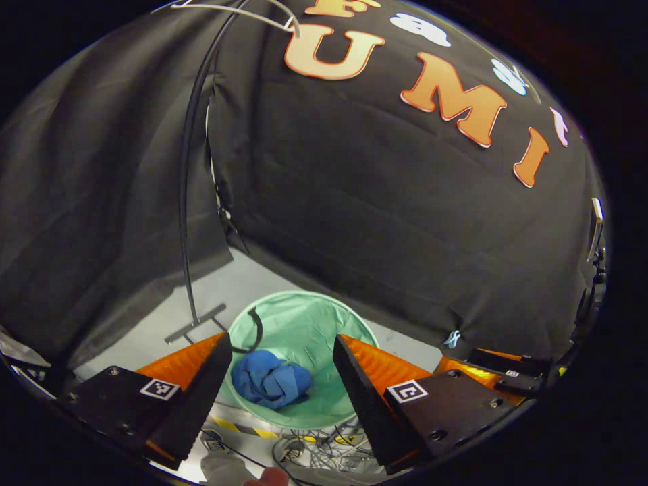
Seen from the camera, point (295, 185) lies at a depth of 76.5 centimetres.
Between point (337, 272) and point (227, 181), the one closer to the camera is point (227, 181).
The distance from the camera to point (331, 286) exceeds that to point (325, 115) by 43.3 centimetres.
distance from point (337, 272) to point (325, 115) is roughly 71.7 centimetres
